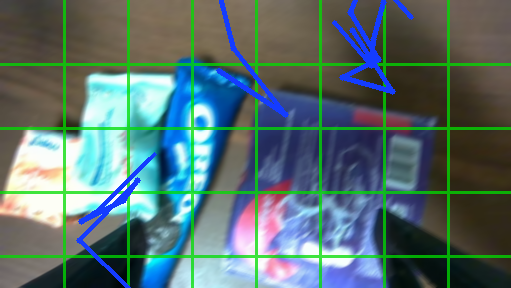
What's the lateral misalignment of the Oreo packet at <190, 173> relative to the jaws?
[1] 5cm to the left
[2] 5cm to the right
1
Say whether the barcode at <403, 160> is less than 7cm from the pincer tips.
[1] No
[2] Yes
1
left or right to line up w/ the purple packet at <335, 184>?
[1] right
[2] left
1
